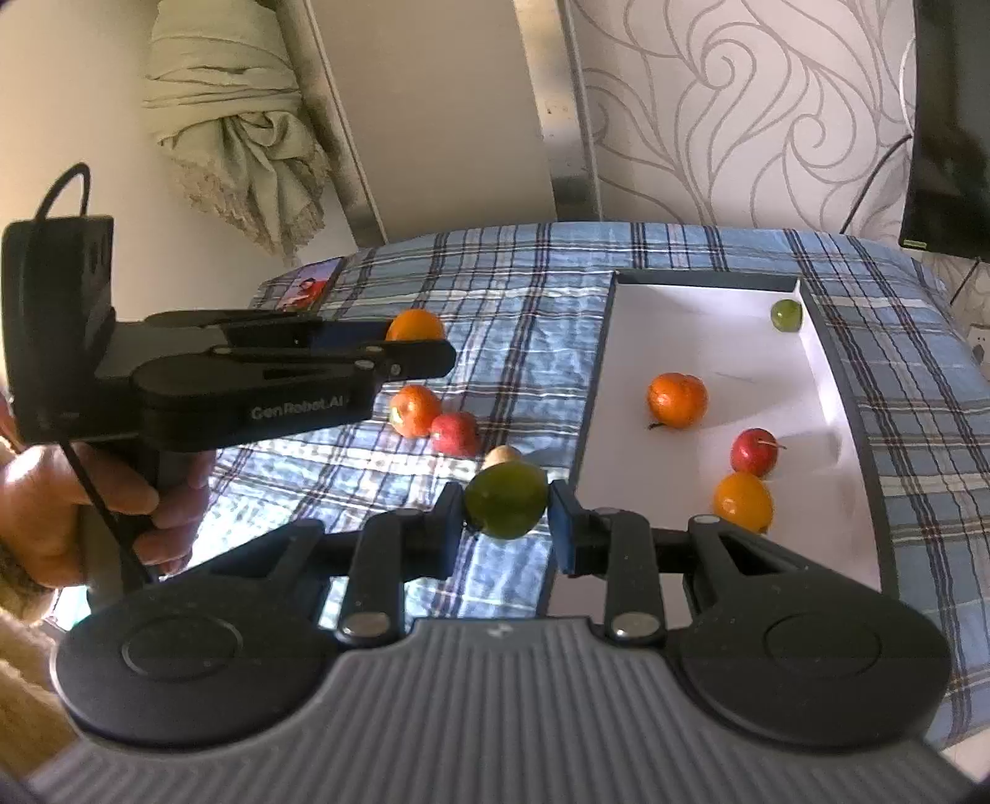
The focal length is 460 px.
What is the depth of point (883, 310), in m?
0.327
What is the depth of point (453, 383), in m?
0.376
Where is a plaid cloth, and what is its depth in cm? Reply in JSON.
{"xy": [520, 297], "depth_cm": 45.3}
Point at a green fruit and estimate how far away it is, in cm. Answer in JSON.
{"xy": [507, 495], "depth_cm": 13.3}
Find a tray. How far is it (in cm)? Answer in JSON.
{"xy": [706, 325], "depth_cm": 36.2}
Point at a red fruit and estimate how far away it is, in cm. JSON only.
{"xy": [451, 431], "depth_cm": 30.0}
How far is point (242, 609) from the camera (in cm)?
5.3
